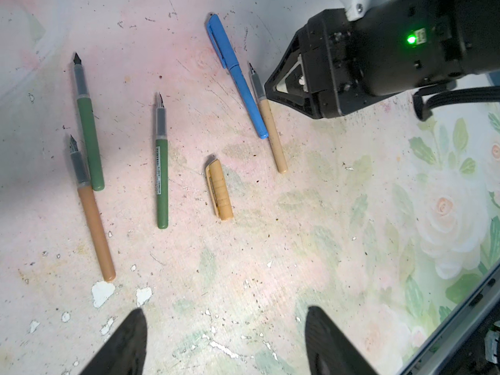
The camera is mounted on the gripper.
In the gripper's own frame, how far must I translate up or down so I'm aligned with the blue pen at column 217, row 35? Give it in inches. 2.9 inches up
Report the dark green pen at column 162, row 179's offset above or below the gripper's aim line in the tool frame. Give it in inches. 1.4 inches down
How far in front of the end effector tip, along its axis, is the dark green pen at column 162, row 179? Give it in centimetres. About 15.1 centimetres
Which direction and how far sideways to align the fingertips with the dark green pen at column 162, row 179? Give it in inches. 2.3 inches left
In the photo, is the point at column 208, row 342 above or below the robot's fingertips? Below
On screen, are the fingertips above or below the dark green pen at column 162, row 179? Below
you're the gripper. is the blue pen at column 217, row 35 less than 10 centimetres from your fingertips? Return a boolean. False
